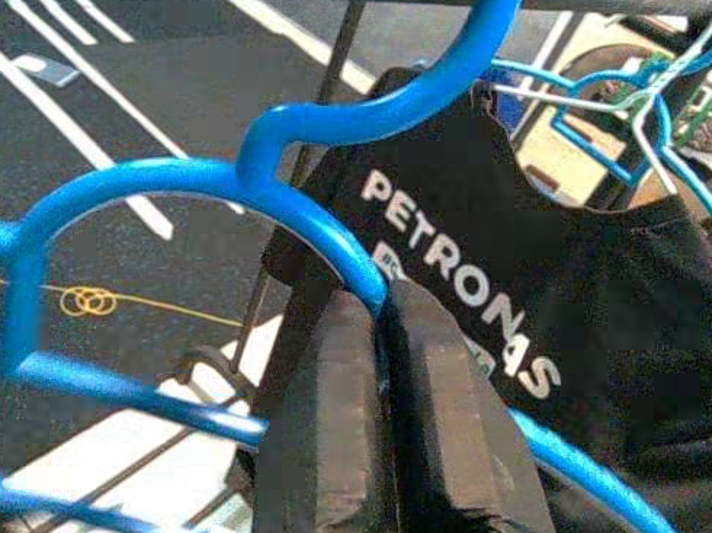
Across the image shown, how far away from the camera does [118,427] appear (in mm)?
924

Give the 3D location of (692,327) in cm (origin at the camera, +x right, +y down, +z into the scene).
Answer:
(22.4, 4.0, 40.6)

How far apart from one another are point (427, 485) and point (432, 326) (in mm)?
26

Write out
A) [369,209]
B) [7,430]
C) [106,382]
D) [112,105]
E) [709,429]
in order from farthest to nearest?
1. [112,105]
2. [7,430]
3. [369,209]
4. [709,429]
5. [106,382]

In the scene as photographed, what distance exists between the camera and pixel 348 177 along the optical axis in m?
0.59

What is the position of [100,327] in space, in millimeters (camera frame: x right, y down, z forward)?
(-443, 106, 1014)

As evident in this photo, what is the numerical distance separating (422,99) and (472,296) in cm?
44.5

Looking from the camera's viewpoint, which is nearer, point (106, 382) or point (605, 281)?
point (106, 382)

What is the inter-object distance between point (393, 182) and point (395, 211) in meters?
0.03

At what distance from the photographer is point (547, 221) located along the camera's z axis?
452mm

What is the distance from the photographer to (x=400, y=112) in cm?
8.7

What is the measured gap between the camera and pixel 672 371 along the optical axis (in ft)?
1.37

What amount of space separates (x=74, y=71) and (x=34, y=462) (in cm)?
105.2

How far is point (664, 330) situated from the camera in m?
0.42

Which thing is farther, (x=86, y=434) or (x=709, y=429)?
(x=86, y=434)

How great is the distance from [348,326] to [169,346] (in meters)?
1.02

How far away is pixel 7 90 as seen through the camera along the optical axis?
1.32 meters

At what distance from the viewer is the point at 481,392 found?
2.84 inches

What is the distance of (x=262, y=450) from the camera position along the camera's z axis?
0.235 ft

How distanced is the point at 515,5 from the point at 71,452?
0.96 meters

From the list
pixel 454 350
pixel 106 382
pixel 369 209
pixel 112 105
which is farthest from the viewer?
pixel 112 105

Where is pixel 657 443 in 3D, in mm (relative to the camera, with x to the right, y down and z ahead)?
(213, 125, 435)

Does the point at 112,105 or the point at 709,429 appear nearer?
the point at 709,429
